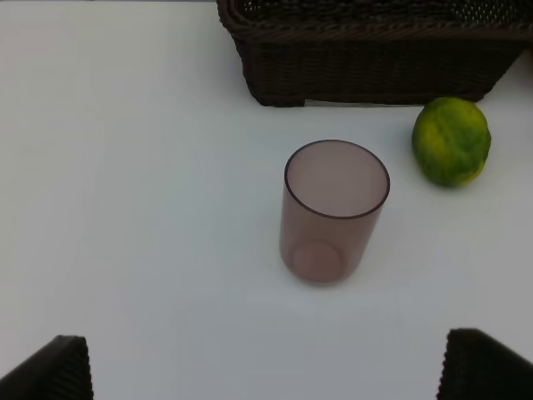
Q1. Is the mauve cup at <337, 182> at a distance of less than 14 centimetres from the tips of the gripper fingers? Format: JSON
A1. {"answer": false}

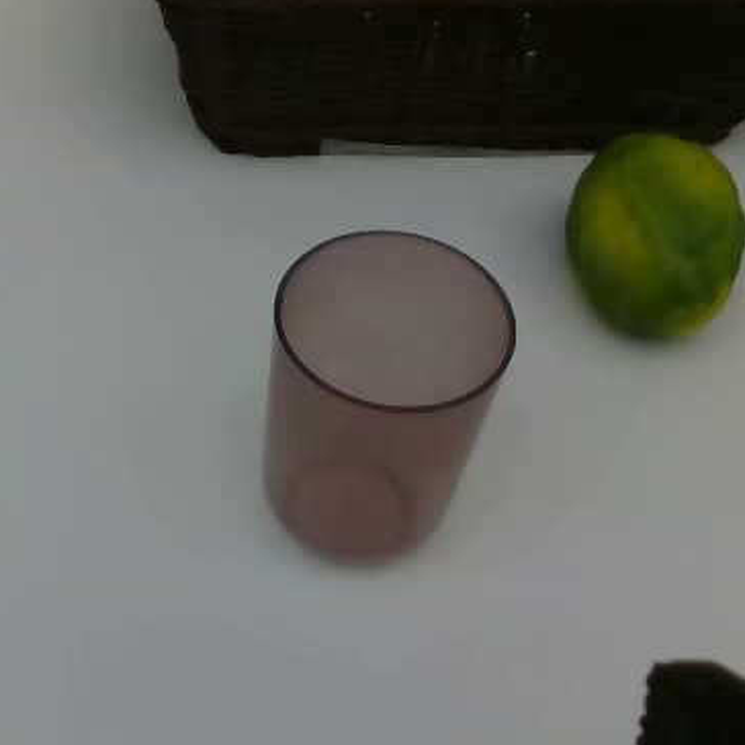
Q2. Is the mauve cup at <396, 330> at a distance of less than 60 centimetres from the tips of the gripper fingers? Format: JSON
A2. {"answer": true}

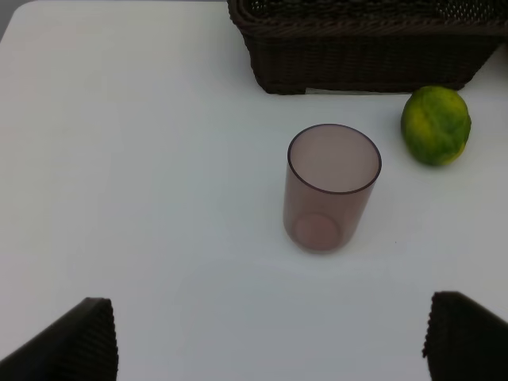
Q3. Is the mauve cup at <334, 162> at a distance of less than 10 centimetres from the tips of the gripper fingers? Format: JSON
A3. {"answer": false}

